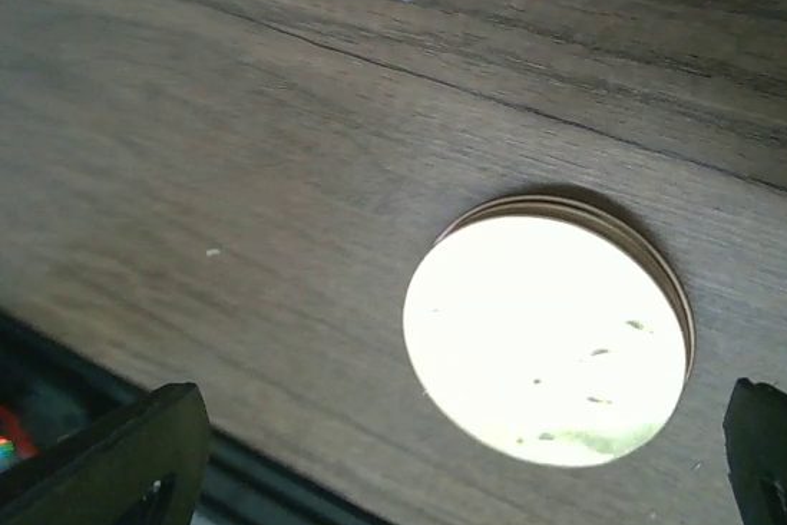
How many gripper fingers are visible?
Two gripper fingers are visible, one at each lower side.
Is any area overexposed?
Yes, the top of the round object is washed out to nearly pure white.
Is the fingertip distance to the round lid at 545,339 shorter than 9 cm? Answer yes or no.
yes
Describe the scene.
A round, lid-like object with a gold-brown rim sits on a wood-grain surface, with a few small dark marks on its bright top. Dark gripper fingers show at the lower left and lower right. A black edge runs along the lower left, with something red beyond it.
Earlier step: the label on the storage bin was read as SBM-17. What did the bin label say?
The bin label said SBM-17.
